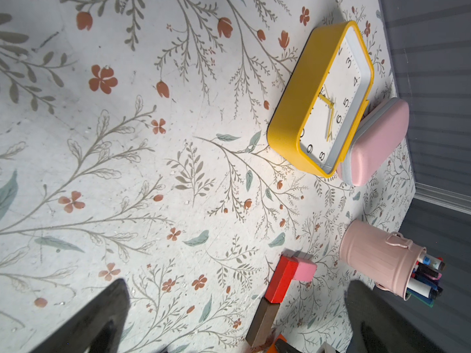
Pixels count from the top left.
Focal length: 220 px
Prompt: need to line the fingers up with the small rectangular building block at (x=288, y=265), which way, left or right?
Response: right

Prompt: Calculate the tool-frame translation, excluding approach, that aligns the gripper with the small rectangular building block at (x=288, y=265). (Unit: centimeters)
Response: right: 6.9 centimeters and down: 16.6 centimeters

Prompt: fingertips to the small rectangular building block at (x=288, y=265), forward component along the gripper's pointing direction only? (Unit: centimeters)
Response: 15.4 centimeters

